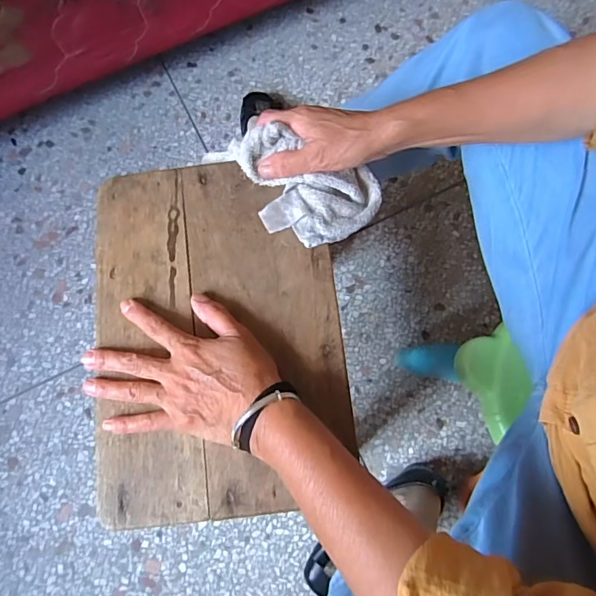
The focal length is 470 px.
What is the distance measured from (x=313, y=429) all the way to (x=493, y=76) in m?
0.317

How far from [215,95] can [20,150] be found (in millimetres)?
365

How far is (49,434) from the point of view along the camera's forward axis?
0.723 meters

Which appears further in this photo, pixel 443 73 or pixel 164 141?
pixel 164 141

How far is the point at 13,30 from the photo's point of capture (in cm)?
63.2

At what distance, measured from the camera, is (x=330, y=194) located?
43.4 centimetres

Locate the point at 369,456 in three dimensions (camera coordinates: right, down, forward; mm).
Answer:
(107, 237, 703)

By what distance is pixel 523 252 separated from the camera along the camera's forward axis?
472 millimetres

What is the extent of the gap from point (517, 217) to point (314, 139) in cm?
22.6

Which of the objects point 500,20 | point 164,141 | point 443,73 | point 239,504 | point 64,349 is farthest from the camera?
point 164,141

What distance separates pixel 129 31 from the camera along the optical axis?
0.712m

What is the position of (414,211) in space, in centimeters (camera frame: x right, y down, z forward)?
(19.8, -14.7, 80.3)

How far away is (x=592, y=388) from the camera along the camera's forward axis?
1.007ft

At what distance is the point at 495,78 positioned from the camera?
384 millimetres

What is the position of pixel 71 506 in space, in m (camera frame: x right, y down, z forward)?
(-0.335, 0.309, 0.696)

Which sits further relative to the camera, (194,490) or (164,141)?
(164,141)

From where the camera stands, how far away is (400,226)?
794 millimetres

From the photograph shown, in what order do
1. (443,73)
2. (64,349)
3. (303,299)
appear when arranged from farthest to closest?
(64,349)
(443,73)
(303,299)

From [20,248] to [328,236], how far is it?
0.623 m

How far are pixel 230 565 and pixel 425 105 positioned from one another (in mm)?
640

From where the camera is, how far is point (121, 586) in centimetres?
66.9

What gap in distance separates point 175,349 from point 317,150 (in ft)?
0.678

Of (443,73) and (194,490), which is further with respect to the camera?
(443,73)
